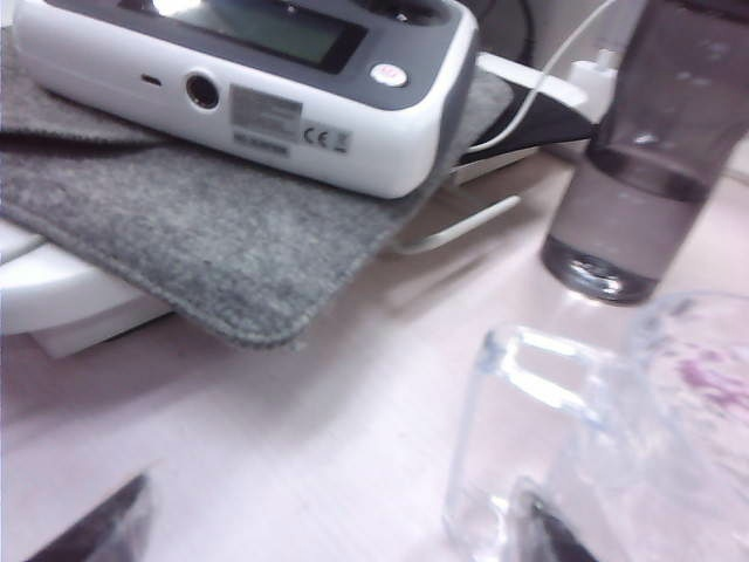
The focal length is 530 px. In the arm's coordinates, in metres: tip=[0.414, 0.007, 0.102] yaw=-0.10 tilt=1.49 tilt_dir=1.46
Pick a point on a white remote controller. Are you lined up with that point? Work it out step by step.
White remote controller: pixel (269, 82)
Going straight down, the gripper lands: below the image
Error right in the image ≈ -0.038 m
Error up in the image ≈ 0.133 m
Image right, in the arm's axes = (cos(yaw), sin(yaw)) = (cos(-0.10), sin(-0.10)) = (0.995, -0.100)
Image up, in the arm's axes = (-sin(yaw), cos(yaw)) = (0.100, 0.995)
Move = error right * image right + error up * image up = -0.038 * (0.995, -0.100) + 0.133 * (0.100, 0.995) = (-0.025, 0.136) m
New position = tip + move = (0.414, 0.007) + (-0.025, 0.136) = (0.389, 0.143) m
Distance to move = sqrt((-0.025)^2 + 0.136^2) = 0.138 m
Lined up (within 0.02 m)? 0.138 >= 0.02, so no
